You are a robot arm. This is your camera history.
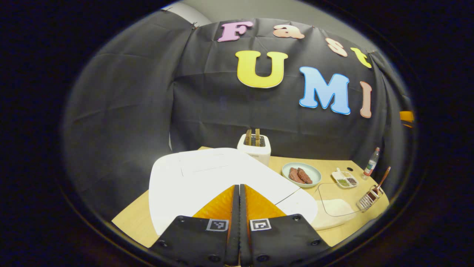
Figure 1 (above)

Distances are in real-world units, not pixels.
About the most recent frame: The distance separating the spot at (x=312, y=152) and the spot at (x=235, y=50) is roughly 97.4 centimeters.
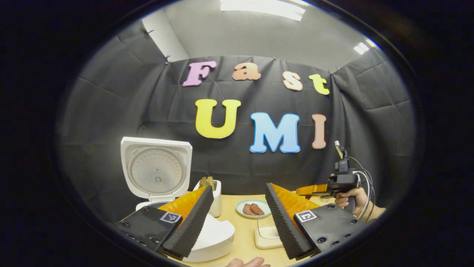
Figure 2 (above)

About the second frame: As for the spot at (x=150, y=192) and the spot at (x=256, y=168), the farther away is the spot at (x=256, y=168).
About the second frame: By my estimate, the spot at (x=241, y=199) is 72.3 centimeters from the camera.
